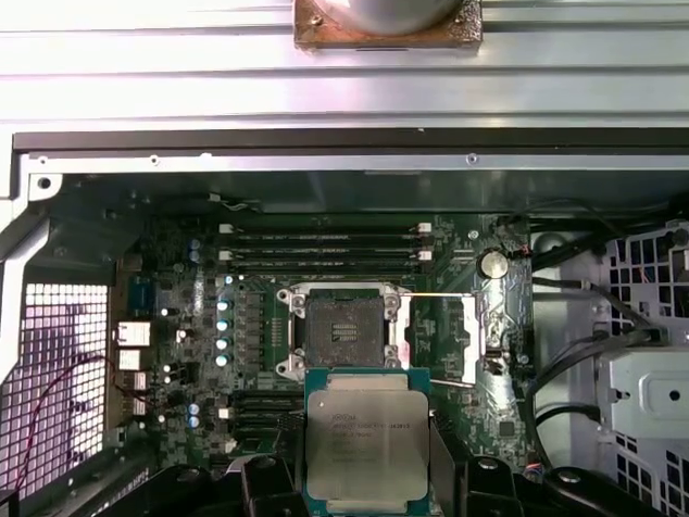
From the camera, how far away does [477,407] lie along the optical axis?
322 millimetres

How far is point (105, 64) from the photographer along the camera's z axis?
1.191 ft

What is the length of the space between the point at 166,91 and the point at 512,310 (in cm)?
33.3

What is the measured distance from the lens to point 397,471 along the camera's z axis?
14.8 cm

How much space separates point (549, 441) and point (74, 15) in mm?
525

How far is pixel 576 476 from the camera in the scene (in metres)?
0.10

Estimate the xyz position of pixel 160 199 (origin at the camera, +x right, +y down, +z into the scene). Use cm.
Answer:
(-12.2, -3.9, 28.4)

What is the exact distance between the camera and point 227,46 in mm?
365

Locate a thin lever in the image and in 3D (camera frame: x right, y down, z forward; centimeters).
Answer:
(436,295), at (7.0, 2.9, 32.8)

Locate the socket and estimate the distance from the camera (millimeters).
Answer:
(341, 335), 323 millimeters

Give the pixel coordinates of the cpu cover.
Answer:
[471,342]

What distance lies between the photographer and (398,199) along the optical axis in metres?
0.29

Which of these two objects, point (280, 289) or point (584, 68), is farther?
point (584, 68)

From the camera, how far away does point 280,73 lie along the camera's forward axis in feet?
1.19

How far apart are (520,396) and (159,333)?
0.906 ft

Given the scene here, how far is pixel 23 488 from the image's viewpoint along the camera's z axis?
0.22 metres

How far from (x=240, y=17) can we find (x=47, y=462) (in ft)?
1.16

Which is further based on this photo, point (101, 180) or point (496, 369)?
point (496, 369)

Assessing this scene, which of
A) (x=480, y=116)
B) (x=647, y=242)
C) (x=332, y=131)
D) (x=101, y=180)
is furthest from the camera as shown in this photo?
(x=480, y=116)

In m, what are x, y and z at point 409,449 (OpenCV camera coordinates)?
(0.022, 0.066, 0.148)
